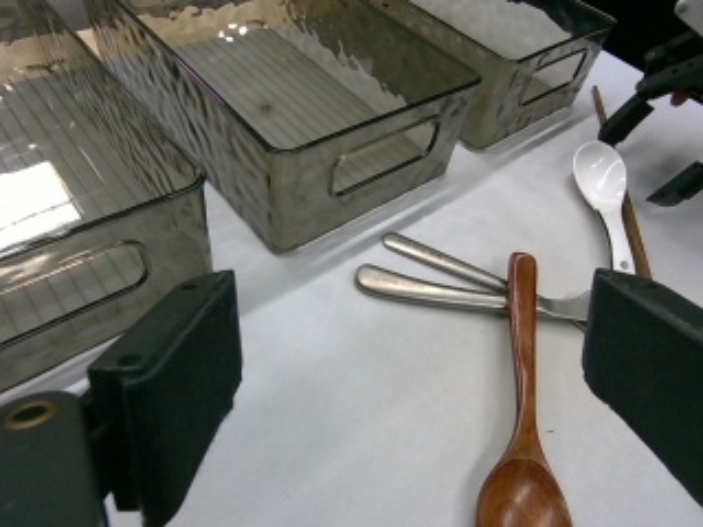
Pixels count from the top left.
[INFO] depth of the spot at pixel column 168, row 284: 23.4cm.
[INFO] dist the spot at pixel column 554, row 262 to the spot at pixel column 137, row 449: 29.2cm.
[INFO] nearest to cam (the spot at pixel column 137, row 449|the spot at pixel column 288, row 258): The spot at pixel column 137, row 449.
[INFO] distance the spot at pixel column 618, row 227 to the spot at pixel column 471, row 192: 10.3cm.
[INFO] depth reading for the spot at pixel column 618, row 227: 31.7cm.
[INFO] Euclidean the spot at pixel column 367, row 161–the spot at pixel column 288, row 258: 10.5cm.
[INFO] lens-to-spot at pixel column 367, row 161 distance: 34.3cm.
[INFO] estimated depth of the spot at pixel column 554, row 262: 30.7cm.
